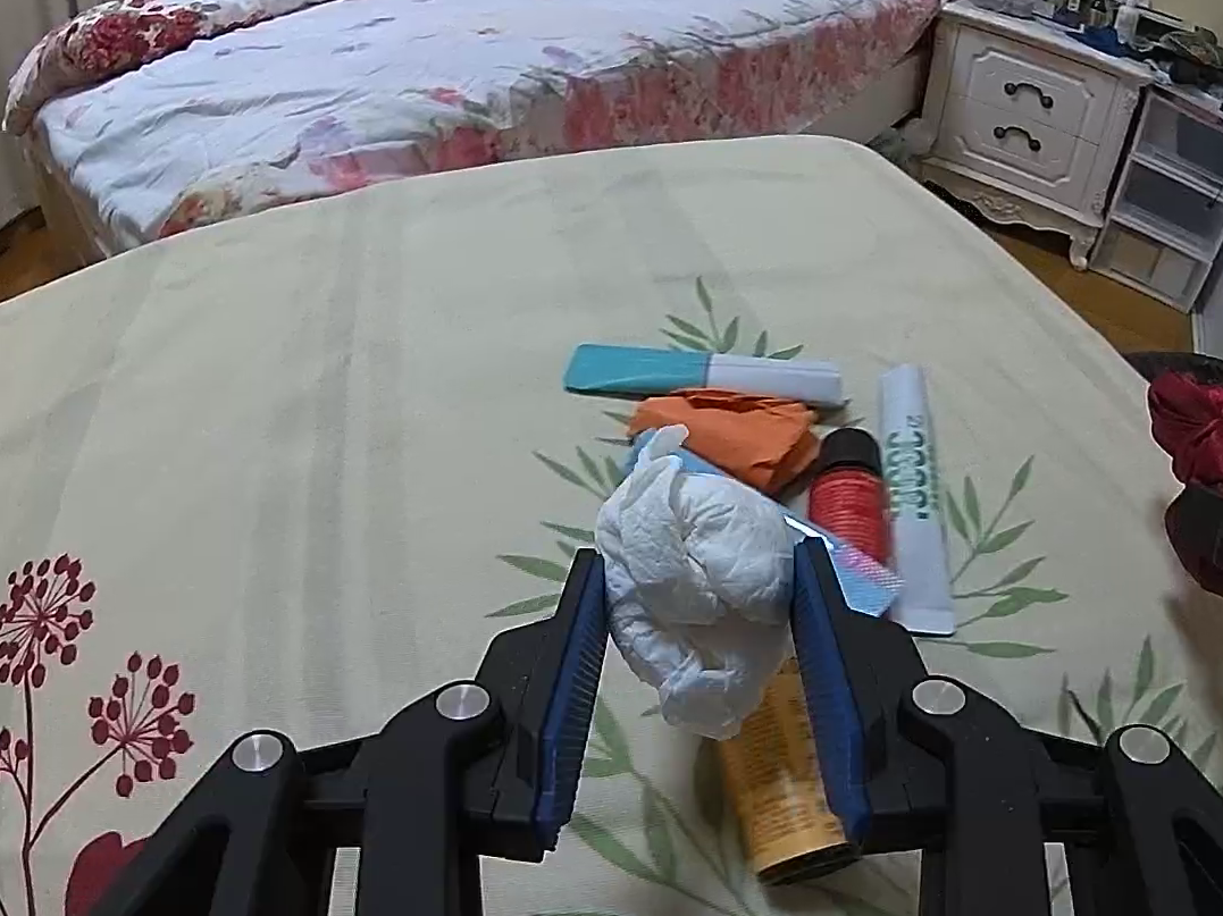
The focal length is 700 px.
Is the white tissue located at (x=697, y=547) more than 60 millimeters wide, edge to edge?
No
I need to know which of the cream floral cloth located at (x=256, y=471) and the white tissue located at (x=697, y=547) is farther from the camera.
The cream floral cloth
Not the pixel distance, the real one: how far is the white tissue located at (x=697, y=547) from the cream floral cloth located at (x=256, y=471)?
Around 174 millimeters
